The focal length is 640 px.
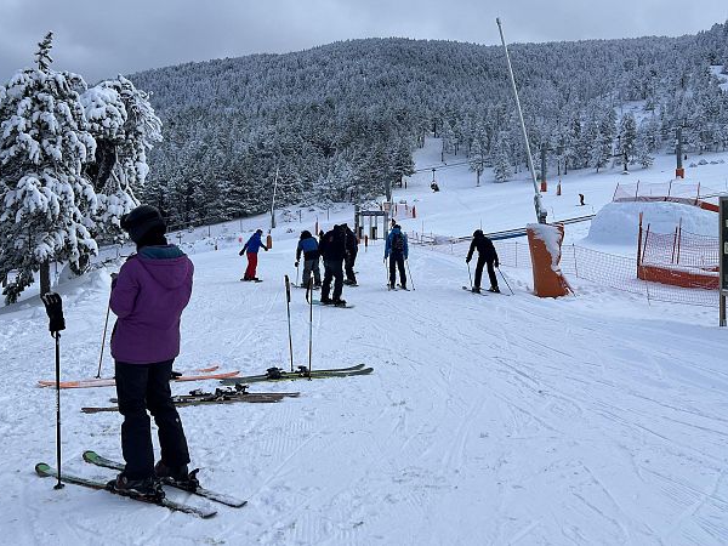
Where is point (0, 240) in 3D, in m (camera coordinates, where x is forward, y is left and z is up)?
(17.52, 9.77, 0.87)

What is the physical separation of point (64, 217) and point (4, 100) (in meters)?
3.58

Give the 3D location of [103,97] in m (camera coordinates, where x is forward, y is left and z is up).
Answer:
(18.08, 7.26, 4.90)

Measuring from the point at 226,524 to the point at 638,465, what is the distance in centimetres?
294

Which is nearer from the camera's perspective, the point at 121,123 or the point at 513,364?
the point at 513,364

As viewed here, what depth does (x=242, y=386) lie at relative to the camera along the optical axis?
6.93 m

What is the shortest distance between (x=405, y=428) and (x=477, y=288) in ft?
32.6

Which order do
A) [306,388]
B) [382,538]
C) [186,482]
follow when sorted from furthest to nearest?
[306,388], [186,482], [382,538]

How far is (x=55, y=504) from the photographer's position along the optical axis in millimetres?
4118

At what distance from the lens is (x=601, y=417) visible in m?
5.74

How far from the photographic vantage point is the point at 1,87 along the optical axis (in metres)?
17.1

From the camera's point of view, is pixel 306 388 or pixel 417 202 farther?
pixel 417 202

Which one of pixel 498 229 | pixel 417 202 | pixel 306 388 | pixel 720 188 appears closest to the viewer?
pixel 306 388

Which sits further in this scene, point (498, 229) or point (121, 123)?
point (498, 229)

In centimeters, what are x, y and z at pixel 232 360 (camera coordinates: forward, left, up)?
(883, 181, -121)

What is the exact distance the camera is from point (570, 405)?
6.16 metres

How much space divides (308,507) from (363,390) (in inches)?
118

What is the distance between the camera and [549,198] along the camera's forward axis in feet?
169

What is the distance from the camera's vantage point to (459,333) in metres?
10.4

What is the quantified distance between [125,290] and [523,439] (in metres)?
3.29

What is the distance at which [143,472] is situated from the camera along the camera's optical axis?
409 cm

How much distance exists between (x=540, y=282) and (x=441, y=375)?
754cm

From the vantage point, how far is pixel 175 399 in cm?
635
